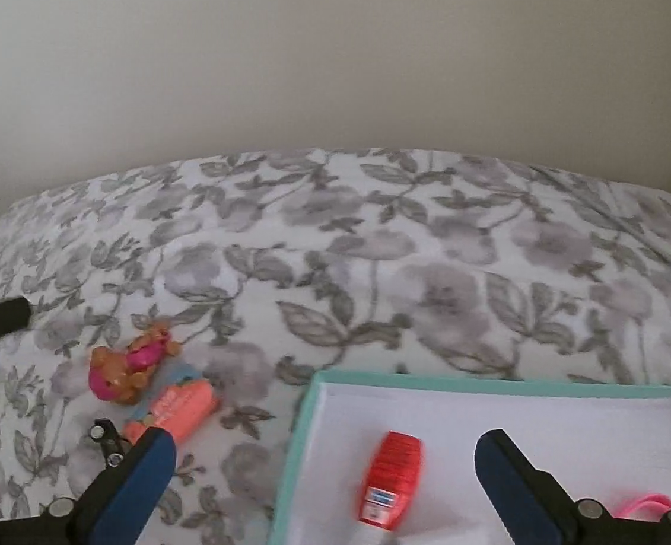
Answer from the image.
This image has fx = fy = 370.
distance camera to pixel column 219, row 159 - 44.0 cm
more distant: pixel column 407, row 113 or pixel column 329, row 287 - pixel column 407, row 113
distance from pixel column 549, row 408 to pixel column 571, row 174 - 27.3 cm
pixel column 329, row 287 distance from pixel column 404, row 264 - 5.8 cm
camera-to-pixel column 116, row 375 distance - 21.9 cm
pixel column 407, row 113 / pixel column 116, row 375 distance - 38.5 cm
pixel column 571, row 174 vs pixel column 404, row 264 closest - pixel column 404, row 264
